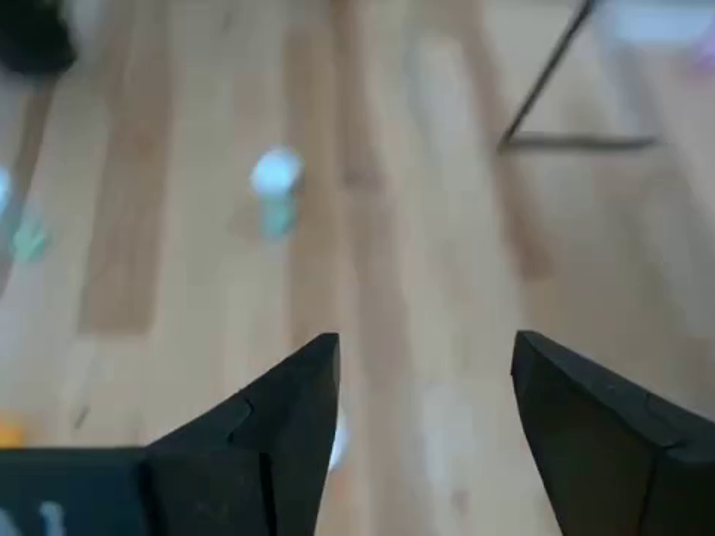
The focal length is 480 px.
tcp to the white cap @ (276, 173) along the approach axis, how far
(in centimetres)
21.1
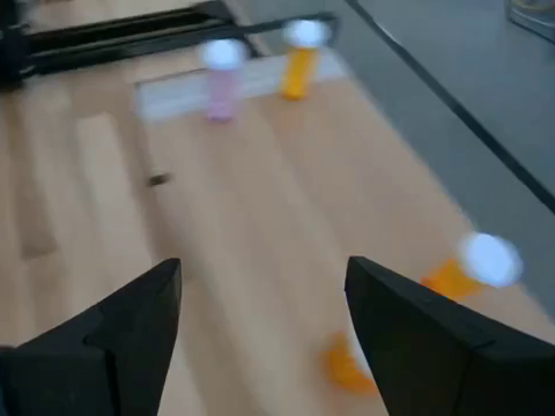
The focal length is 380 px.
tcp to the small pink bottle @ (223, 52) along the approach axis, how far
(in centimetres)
19.1
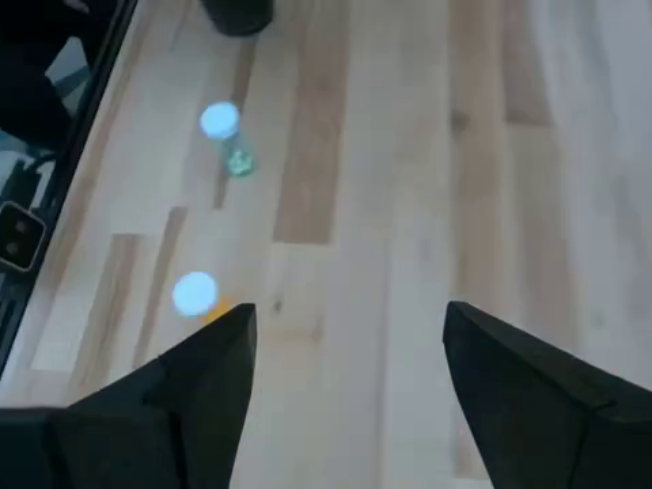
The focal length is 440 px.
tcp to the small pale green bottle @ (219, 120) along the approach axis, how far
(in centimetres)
22.7
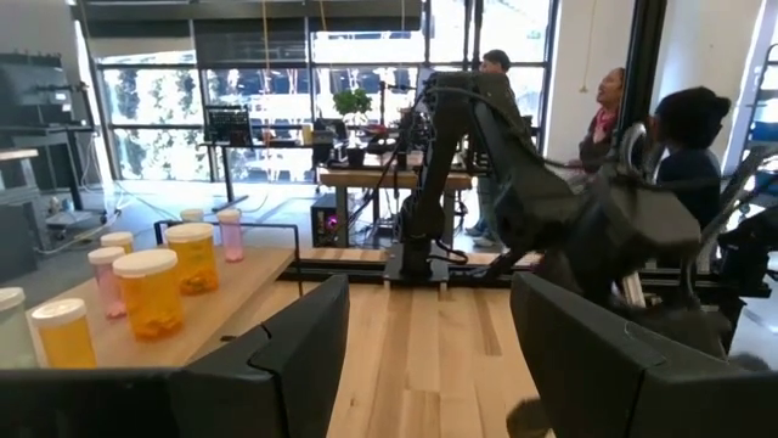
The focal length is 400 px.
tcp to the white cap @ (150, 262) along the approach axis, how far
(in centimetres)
18.8
